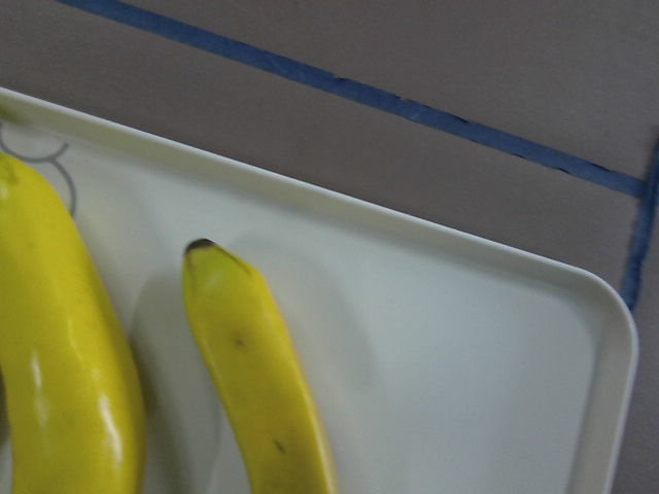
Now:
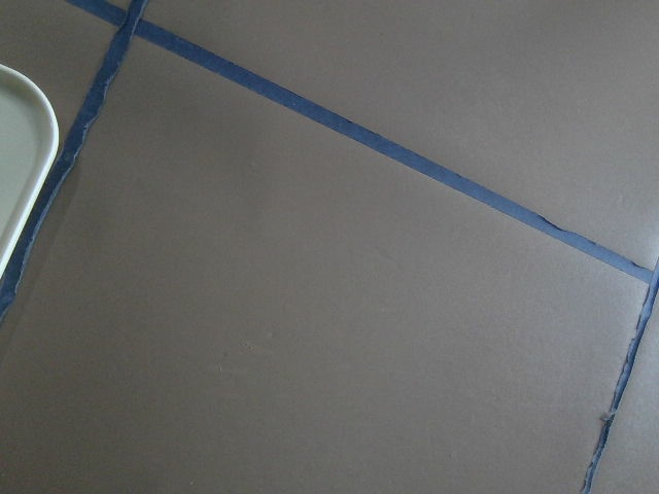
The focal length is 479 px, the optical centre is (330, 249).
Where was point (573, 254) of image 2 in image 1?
out of view
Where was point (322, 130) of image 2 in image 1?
out of view
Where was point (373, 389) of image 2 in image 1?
out of view
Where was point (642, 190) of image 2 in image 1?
out of view
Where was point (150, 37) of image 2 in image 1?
[558, 163]
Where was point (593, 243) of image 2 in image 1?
out of view
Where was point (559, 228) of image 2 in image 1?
out of view
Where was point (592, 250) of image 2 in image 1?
out of view
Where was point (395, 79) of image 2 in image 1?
out of view
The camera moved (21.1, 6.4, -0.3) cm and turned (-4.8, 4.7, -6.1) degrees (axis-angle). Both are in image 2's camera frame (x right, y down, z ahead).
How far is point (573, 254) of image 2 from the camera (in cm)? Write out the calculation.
Match in image 1: out of view, so can't triangulate
Estimated depth ≈ 34.4 cm
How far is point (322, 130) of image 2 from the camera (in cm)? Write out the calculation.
Match in image 1: out of view, so can't triangulate
Estimated depth ≈ 29.7 cm
